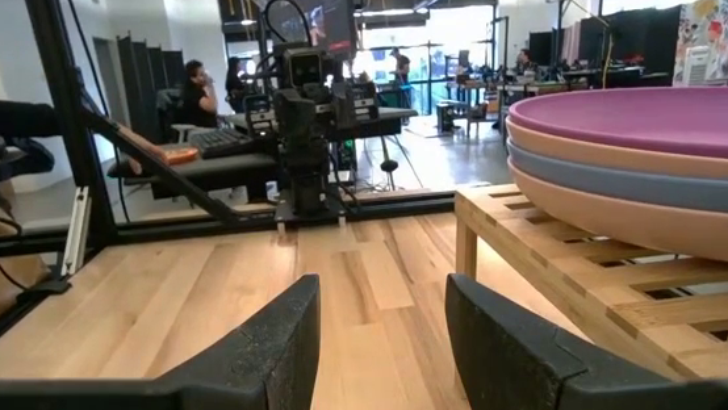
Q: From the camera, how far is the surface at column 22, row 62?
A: Maybe 446.3 cm.
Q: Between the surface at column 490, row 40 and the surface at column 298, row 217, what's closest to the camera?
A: The surface at column 298, row 217 is in front.
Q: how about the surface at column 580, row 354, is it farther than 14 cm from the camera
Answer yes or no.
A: no
